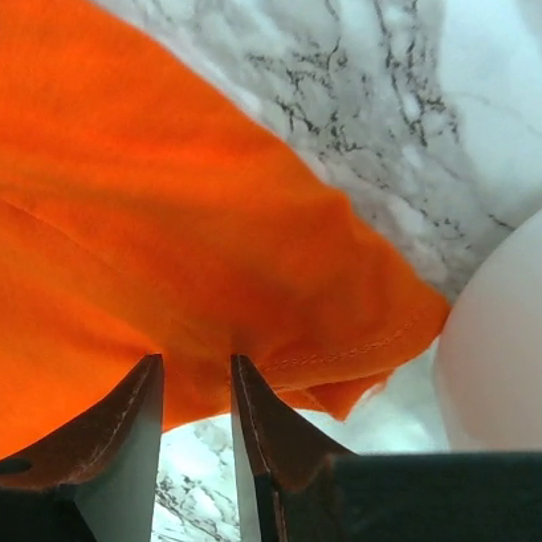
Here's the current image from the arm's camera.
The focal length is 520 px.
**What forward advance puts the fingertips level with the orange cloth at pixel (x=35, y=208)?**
28 millimeters.

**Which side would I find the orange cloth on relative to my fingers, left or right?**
Left.

